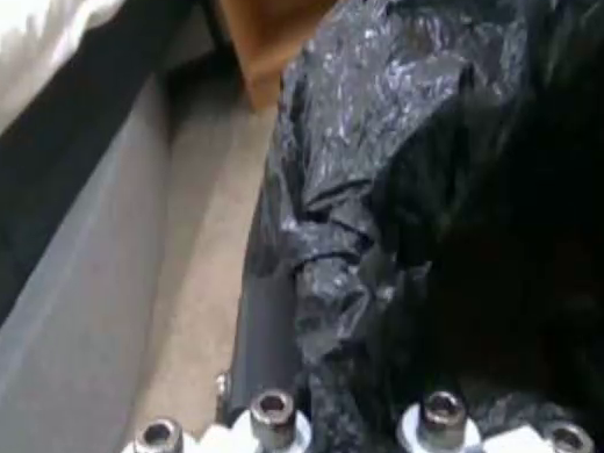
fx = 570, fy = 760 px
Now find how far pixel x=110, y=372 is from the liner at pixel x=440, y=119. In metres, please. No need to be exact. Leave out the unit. 0.59
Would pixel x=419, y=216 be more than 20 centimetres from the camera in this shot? no
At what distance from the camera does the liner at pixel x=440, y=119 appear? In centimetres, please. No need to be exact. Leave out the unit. 12
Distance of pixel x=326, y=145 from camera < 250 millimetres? yes
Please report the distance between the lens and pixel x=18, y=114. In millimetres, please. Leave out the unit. 566
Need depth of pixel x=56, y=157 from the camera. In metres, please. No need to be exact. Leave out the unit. 0.65
